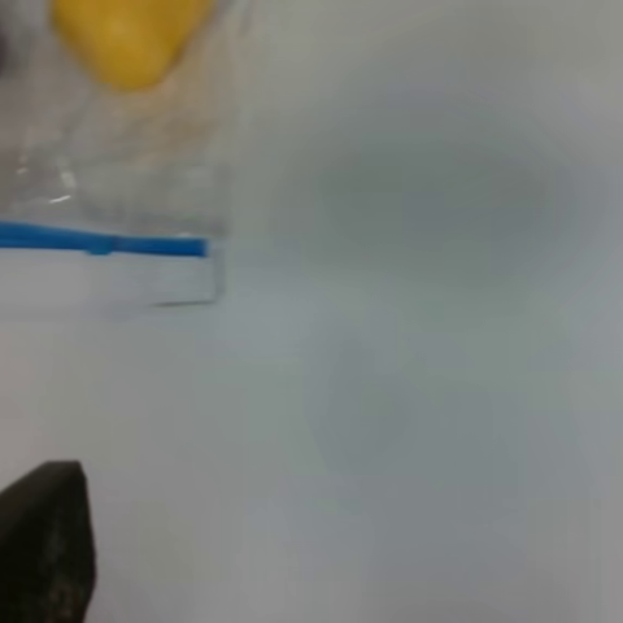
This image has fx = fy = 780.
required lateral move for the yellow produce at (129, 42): left
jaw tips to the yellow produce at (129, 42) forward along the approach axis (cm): 37.0
